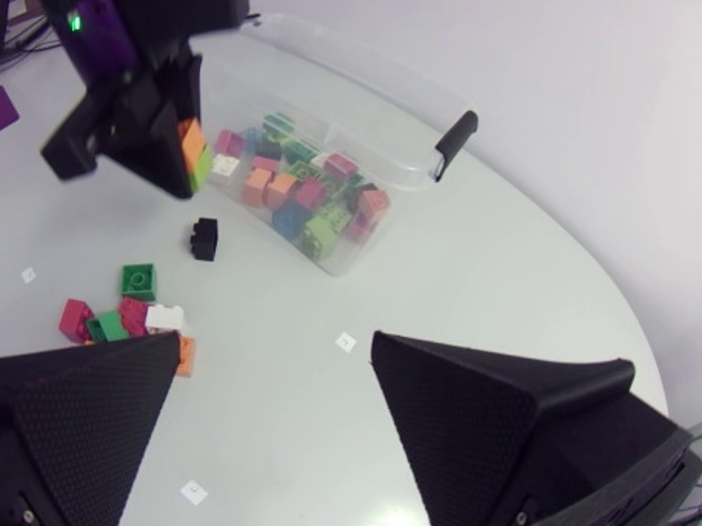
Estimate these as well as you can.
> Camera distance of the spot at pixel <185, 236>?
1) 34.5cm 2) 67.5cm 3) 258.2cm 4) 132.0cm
1
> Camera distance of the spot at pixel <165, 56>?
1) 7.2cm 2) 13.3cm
2
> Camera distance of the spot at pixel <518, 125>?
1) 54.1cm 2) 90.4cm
1
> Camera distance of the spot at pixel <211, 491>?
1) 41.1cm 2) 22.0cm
2
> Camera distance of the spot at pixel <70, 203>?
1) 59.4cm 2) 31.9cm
2
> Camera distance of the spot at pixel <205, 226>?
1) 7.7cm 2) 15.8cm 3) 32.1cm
3
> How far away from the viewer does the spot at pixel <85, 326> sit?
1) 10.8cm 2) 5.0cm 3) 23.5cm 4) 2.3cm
3
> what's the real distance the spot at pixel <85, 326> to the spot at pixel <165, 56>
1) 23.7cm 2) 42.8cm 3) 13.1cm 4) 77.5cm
1
